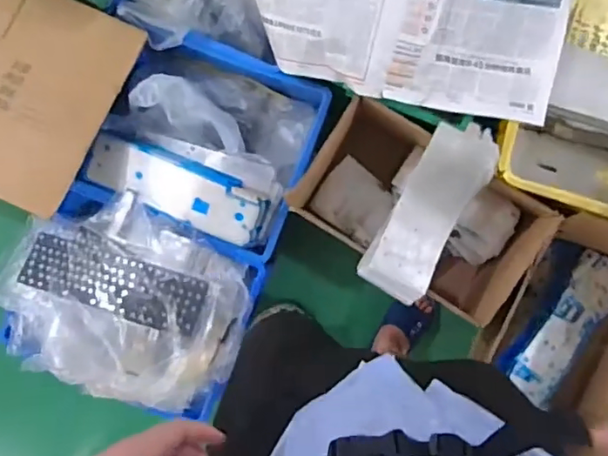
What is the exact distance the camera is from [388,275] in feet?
3.788

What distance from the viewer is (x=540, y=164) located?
131.3 centimetres

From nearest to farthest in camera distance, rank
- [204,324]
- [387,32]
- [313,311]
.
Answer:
[387,32]
[204,324]
[313,311]

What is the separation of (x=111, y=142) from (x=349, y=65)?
580 mm

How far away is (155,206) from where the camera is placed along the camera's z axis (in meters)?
1.258

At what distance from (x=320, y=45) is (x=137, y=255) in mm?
601

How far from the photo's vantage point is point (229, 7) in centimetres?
126.9

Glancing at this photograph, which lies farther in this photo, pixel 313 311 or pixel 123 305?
pixel 313 311

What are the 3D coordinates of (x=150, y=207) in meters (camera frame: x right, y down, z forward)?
(-0.346, -0.046, 1.261)

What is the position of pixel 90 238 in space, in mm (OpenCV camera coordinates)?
(-482, 25, 1261)

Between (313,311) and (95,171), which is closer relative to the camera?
(95,171)

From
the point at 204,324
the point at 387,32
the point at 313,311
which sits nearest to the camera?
the point at 387,32

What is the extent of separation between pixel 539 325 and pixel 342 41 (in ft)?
2.763

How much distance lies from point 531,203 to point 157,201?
81.0 cm

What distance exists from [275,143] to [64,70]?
533mm

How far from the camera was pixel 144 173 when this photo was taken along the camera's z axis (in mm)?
1269

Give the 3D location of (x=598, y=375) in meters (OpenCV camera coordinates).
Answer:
(0.738, 0.369, 1.401)

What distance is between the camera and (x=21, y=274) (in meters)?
1.245

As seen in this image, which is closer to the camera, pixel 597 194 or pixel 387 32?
pixel 387 32

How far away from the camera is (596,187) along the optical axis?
1.260 metres

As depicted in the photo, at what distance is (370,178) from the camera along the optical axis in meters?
1.485

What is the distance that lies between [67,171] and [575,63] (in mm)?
1132

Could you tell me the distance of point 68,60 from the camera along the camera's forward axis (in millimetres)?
1270
